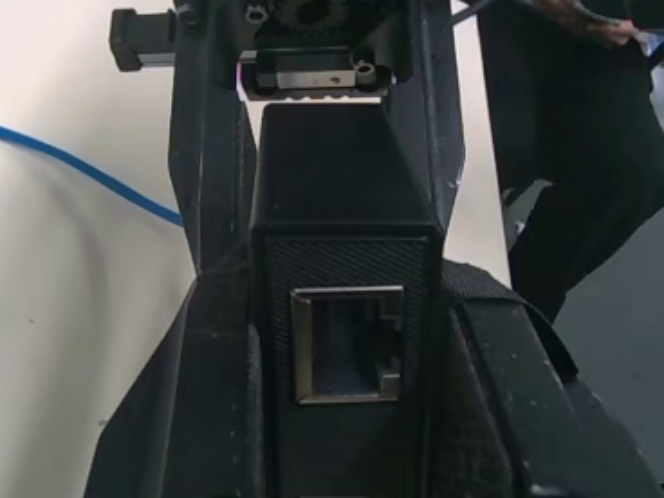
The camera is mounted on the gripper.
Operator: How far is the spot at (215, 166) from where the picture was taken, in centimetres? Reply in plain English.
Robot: The range from the camera to the spot at (215, 166) is 13.4 cm.
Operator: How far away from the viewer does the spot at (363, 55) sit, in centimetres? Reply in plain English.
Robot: Along the camera's viewing axis, the spot at (363, 55) is 14.9 cm out.
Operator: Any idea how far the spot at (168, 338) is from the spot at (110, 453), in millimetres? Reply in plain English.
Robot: The spot at (168, 338) and the spot at (110, 453) sit about 14 mm from each other.
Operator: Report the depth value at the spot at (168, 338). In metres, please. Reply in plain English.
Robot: From where the picture was taken, the spot at (168, 338) is about 0.073 m away.
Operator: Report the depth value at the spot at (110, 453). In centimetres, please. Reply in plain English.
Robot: The spot at (110, 453) has a depth from the camera of 6.3 cm.
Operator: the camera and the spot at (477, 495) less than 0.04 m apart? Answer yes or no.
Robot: No
